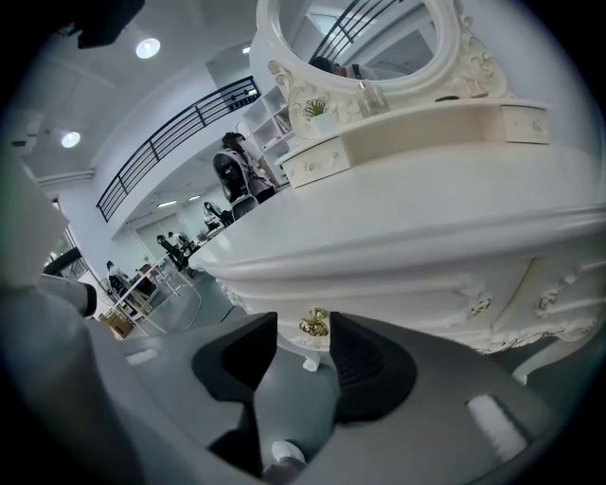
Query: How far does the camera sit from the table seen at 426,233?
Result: Approx. 60 millimetres.
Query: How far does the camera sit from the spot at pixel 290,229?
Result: Approx. 143 millimetres.
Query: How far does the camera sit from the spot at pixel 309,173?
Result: Approx. 335 millimetres.
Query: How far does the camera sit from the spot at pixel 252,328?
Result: Approx. 75 millimetres.
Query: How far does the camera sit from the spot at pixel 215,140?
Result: Approx. 2711 millimetres.
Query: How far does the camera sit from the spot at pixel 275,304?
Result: Approx. 165 millimetres.
